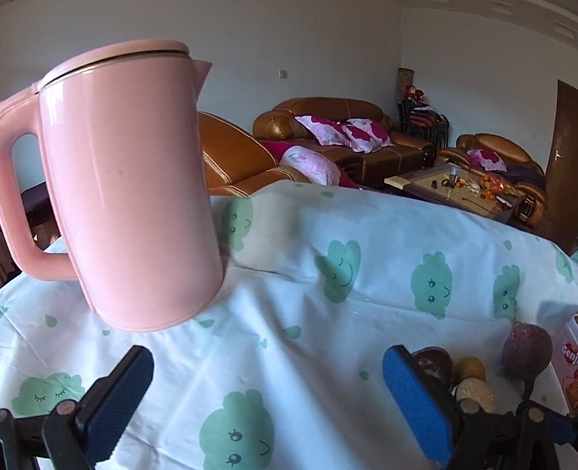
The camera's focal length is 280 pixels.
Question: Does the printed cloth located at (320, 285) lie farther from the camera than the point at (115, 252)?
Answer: yes

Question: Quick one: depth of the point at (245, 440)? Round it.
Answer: 12 cm

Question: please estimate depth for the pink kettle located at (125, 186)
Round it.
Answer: 15 cm

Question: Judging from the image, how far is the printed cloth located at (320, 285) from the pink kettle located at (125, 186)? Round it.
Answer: 17 cm

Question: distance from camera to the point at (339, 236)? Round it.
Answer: 26 cm

